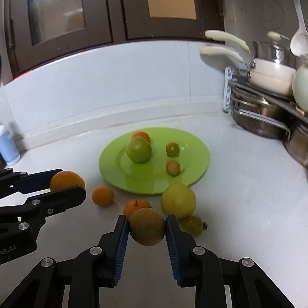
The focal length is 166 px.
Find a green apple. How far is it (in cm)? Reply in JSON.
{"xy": [139, 150], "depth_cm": 30.4}
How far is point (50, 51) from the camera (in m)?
0.347
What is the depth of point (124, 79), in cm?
41.8
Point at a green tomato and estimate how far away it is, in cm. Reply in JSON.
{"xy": [194, 226], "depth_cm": 19.5}
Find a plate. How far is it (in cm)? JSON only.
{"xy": [195, 151], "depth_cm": 32.7}
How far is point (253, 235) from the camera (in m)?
0.190
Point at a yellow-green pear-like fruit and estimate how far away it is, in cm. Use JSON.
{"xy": [178, 201], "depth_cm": 20.3}
